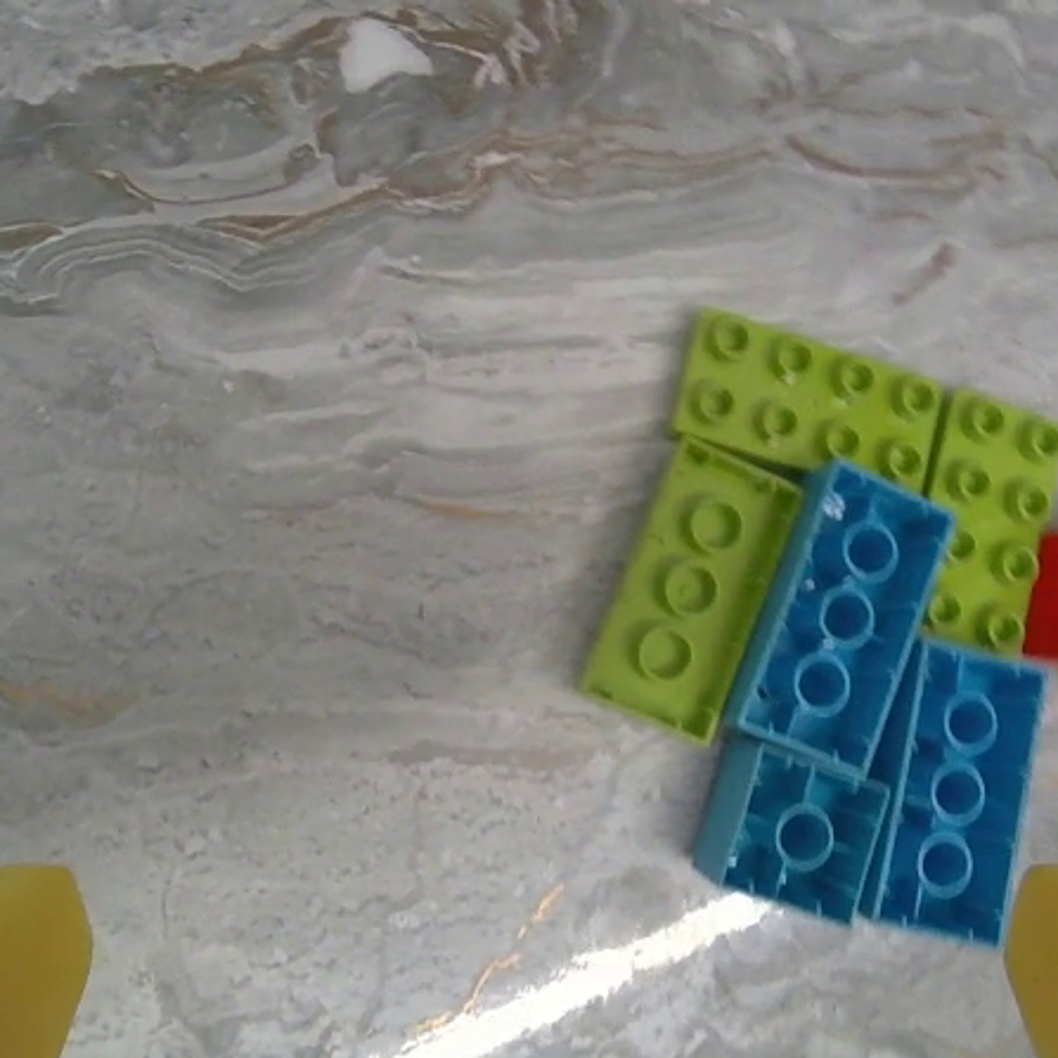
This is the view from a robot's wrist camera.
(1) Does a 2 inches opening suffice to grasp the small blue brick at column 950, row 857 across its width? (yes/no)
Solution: yes
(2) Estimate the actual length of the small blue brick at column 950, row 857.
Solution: Best guess, 2.4 inches.
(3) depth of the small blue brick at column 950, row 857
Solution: Depth: 8.1 inches.
